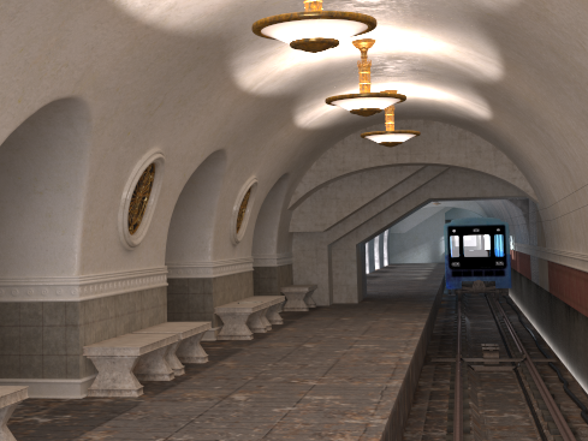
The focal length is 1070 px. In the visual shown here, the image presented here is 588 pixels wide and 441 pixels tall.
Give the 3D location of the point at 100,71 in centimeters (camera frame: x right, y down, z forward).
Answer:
(-173, -133, 937)

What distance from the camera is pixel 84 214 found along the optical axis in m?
10.8

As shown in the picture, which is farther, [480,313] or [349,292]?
[480,313]

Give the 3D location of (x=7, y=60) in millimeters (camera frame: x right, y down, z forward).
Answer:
(-2116, -1181, 7714)

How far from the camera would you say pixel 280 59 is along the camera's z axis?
13.2m

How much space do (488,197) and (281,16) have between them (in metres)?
18.1

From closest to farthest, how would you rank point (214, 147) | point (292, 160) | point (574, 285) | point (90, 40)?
point (90, 40) < point (214, 147) < point (574, 285) < point (292, 160)

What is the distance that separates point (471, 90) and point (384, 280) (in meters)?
22.0

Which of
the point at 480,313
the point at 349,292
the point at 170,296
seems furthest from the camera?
the point at 480,313

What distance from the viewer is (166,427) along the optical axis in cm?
904

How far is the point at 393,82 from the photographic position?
17112mm

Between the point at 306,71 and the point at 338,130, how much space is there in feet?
22.6

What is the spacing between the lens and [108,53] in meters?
9.23

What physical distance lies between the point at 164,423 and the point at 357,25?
3745mm

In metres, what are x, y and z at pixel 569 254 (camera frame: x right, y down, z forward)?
(4.56, 0.54, 18.20)

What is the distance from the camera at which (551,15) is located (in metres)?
8.84

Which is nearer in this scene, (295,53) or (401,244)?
(295,53)

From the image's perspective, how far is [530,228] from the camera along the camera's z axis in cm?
2820

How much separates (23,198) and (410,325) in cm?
971

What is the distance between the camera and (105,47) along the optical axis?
905cm

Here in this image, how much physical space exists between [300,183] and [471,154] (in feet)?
12.0

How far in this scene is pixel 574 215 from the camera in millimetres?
16667

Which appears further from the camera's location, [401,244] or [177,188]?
[401,244]
